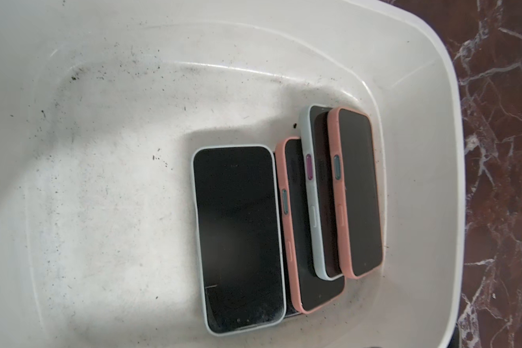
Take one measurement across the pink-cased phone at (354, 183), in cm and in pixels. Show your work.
Physical size ≈ 14.5 cm
Opposite edges: (348, 108), (362, 275)
Size in the image = √((362 − 348)² + (275 − 108)²) = 168 px
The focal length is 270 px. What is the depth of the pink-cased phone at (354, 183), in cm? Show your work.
Depth = focal length × physical size / size in the image = 270 × 14.5 / 168 = 23.3 cm
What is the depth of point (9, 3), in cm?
14.9
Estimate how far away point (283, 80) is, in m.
0.258
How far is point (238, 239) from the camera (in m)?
0.226
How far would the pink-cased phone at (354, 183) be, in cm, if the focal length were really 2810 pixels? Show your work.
Depth = focal length × physical size / size in the image = 2810 × 14.5 / 168 = 242.5 cm
